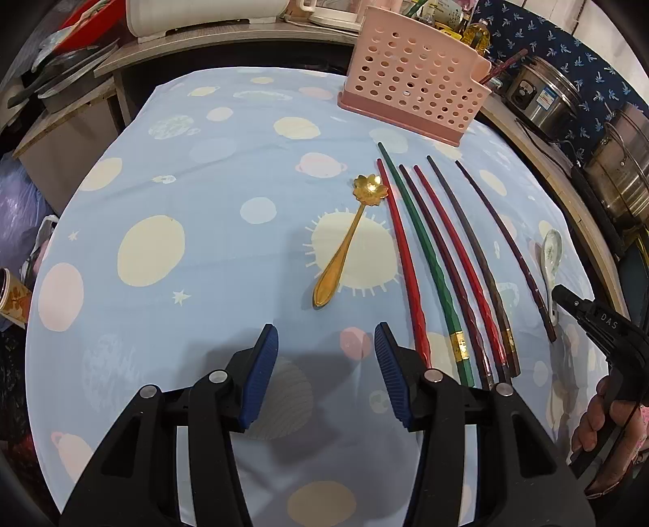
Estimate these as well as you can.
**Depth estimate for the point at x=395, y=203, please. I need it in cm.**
It's about 19.2 cm away.

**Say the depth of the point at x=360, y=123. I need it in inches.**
Estimated at 10.2 in.

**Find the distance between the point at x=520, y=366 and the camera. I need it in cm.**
It's about 14.3 cm away.

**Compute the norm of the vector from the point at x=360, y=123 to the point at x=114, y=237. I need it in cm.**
My estimate is 27.3 cm.

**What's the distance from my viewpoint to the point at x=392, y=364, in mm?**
The camera is 91 mm from the point at x=392, y=364.

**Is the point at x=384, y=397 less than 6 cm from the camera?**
no

